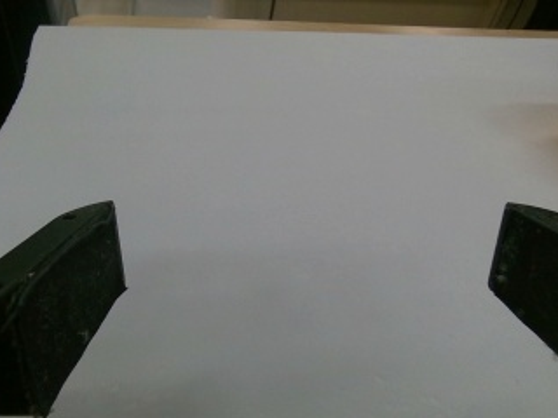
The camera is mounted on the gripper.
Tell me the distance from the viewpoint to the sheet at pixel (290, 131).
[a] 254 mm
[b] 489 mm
a
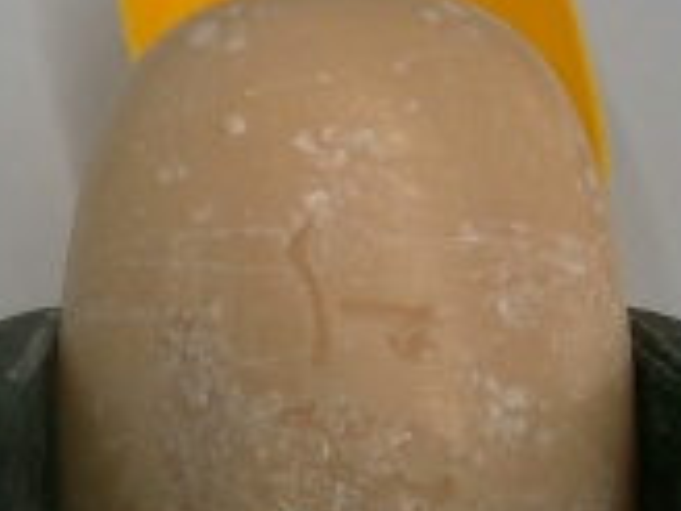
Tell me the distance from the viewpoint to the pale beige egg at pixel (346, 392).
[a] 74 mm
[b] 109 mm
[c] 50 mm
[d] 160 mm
a
